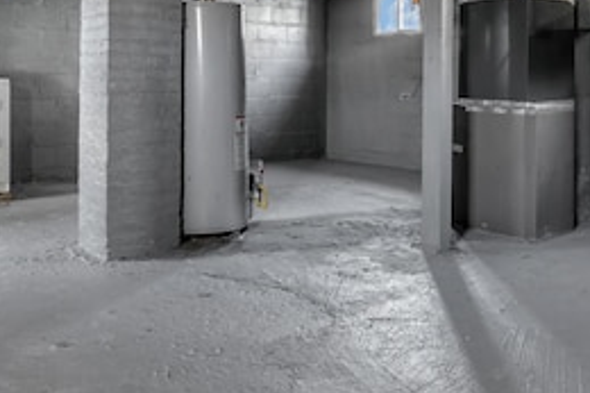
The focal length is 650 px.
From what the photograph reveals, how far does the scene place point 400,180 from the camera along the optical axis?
21.2ft

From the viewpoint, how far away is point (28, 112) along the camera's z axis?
6313mm

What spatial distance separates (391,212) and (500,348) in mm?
2494

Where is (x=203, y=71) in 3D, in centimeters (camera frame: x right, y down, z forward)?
(-55, -80, 410)

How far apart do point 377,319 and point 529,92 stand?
190cm

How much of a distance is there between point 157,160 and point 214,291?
96cm

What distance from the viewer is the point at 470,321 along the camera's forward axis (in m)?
2.89

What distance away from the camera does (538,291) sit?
126 inches

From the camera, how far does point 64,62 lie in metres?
6.37

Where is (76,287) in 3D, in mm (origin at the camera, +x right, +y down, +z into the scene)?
(-1038, 409, 3499)

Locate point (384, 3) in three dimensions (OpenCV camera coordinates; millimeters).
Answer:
(1039, -2221, 7154)

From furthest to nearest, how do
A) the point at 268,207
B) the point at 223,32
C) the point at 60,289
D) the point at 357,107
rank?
the point at 357,107 → the point at 268,207 → the point at 223,32 → the point at 60,289

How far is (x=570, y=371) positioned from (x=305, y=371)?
0.96 m

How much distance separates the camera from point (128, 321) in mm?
3040

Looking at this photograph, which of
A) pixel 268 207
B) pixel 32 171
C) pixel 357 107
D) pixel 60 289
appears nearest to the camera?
pixel 60 289

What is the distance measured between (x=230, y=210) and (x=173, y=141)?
0.60 m

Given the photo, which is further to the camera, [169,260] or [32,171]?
[32,171]

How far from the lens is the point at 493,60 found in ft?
13.4

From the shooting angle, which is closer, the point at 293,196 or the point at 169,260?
the point at 169,260

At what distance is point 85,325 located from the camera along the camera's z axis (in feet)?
9.85

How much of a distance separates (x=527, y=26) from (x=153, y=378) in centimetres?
292

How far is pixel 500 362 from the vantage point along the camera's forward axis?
2.49m

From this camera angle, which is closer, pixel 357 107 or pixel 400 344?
pixel 400 344
